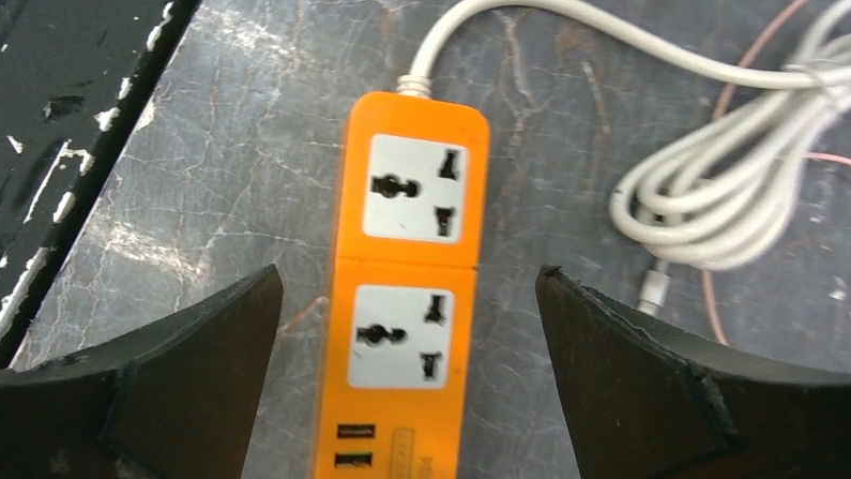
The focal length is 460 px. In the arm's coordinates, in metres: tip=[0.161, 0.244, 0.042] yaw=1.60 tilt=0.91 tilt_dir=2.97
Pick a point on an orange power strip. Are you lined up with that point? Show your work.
Orange power strip: pixel (410, 194)
Going straight down, the gripper lands at: (404, 273)
Error right in the image ≈ 0.002 m
Error up in the image ≈ 0.026 m
Image right, in the arm's axes = (cos(yaw), sin(yaw)) = (cos(1.60), sin(1.60)) = (-0.029, 1.000)
Image up, in the arm's axes = (-sin(yaw), cos(yaw)) = (-1.000, -0.029)
Move = error right × image right + error up × image up = 0.002 × (-0.029, 1.000) + 0.026 × (-1.000, -0.029) = (-0.026, 0.001) m
New position = tip + move = (0.161, 0.244) + (-0.026, 0.001) = (0.135, 0.245) m
Distance to move = √((-0.026)² + 0.001²) = 0.026 m
Lined up (within 0.02 m)? 0.026 ≥ 0.02, so no
